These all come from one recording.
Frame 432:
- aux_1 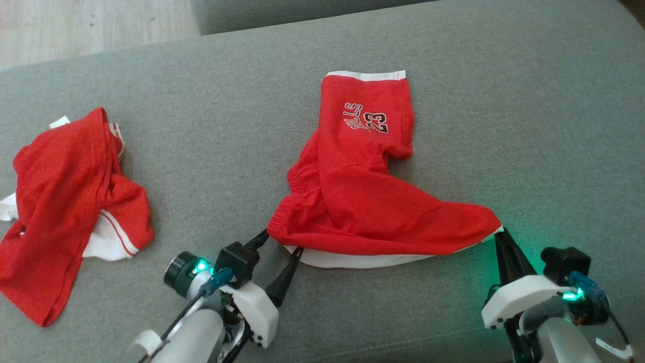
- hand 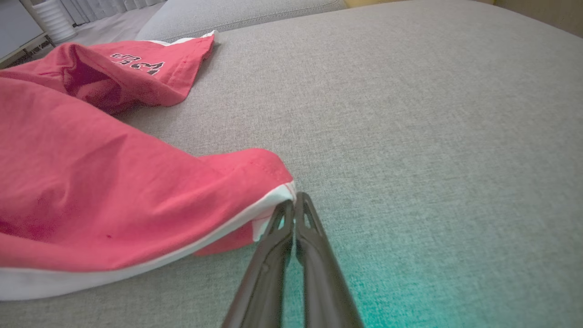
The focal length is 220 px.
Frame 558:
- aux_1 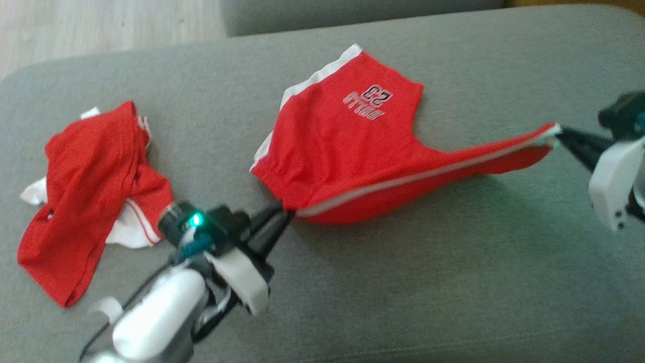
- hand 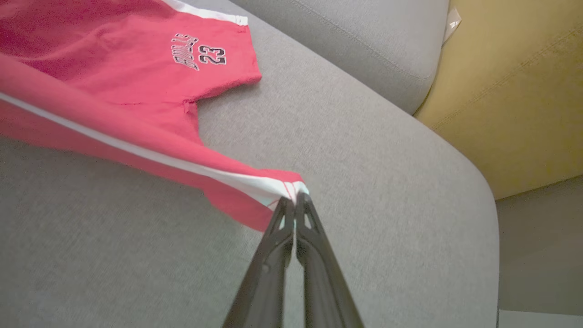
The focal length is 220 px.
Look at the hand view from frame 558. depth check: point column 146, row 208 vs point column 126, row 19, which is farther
Farther: point column 126, row 19
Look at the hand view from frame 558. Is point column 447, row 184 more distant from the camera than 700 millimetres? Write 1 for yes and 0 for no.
0
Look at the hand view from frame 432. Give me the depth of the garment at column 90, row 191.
106 millimetres from the camera.
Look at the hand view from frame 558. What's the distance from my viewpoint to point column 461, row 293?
I'd say 272 millimetres.
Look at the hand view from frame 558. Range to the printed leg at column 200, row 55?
Estimated at 266 millimetres.
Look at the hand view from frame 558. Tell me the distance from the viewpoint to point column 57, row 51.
I'd estimate 200 millimetres.
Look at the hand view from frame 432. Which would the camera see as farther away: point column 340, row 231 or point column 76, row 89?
The more distant is point column 76, row 89.
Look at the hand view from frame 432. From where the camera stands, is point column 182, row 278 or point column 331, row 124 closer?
Pretty sure it's point column 182, row 278.
